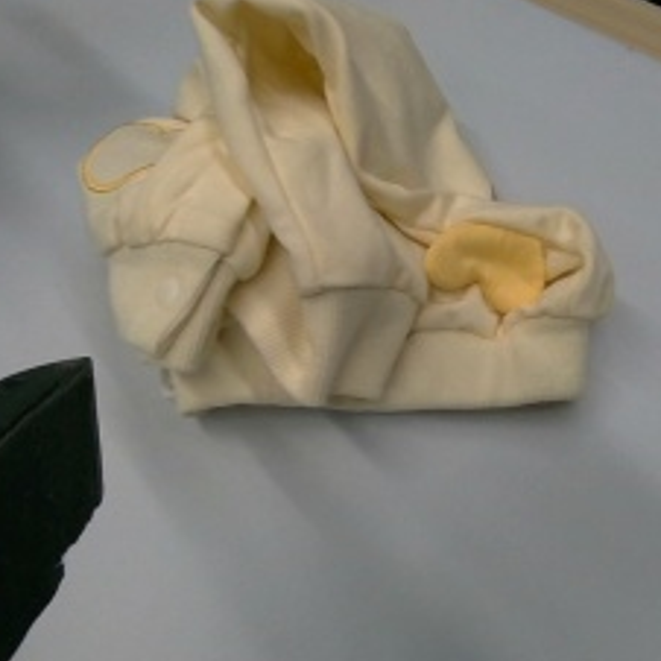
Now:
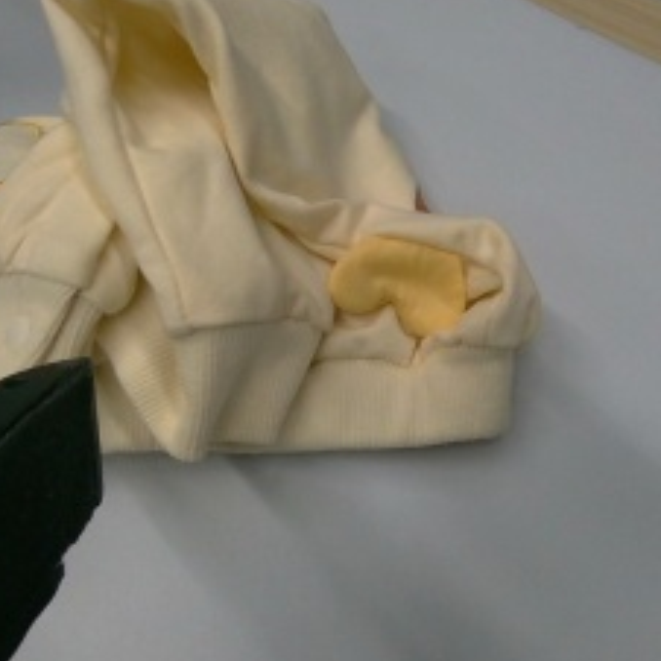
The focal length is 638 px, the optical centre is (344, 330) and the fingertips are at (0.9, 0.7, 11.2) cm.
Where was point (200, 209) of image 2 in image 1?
[325, 188]
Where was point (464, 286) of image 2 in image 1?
[544, 267]
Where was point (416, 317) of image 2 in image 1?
[500, 294]
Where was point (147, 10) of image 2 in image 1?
[278, 22]
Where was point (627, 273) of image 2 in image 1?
out of view
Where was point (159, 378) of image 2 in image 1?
[283, 337]
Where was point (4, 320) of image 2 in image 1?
[154, 282]
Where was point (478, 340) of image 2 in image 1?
[560, 311]
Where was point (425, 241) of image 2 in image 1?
[510, 226]
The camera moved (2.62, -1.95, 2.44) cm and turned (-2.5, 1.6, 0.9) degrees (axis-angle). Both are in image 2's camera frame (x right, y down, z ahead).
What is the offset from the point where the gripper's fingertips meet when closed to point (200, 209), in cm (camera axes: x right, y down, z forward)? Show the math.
In image 1: (325, 188)
Lens distortion: small
With the camera's turn undone = (325, 188) rotated by (2.5, -1.6, -0.9) degrees = (304, 159)
Disparity in x = 304 - 200 = 104 px
Pixels from centre = 304 - 344 = -40 px
Depth = (focal length * move right - pixels from centre * move ahead) / disparity = (638 * 2.62 - (-40) * 2.44) / 104 = (1671.56 - (-97.6)) / 104 = 1769.16 / 104 = 17.0 cm
Right of the camera = (x - centre x) * depth / focal length = (200 - 344) * 17.0 / 638 = -3.8 cm
Down from the camera = (y - centre y) * depth / focal length = (209 - 330) * 17.0 / 638 = -3.2 cm
From the fingertips = (right, down, depth) - fingertips = (-3.8, -3.2, 17.0) - (0.9, 0.7, 11.2) = (-4.7, -3.9, 5.8) cm
Between the fingers? no
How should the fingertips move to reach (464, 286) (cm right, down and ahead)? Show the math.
In image 1: (544, 267)
Lens distortion: small
With the camera's turn undone = (544, 267) rotated by (2.5, -1.6, -0.9) degrees = (524, 236)
Disparity in x = 524 - 464 = 60 px
Pixels from centre = 524 - 344 = 180 px
Depth = (focal length * move right - pixels from centre * move ahead) / disparity = (638 * 2.62 - 180 * 2.44) / 60 = (1671.56 - 439.2) / 60 = 1232.36 / 60 = 20.5 cm
Right of the camera = (x - centre x) * depth / focal length = (464 - 344) * 20.5 / 638 = 3.9 cm
Down from the camera = (y - centre y) * depth / focal length = (286 - 330) * 20.5 / 638 = -1.4 cm
From the fingertips = (right, down, depth) - fingertips = (3.9, -1.4, 20.5) - (0.9, 0.7, 11.2) = (3.0, -2.1, 9.3) cm
Between the fingers? no
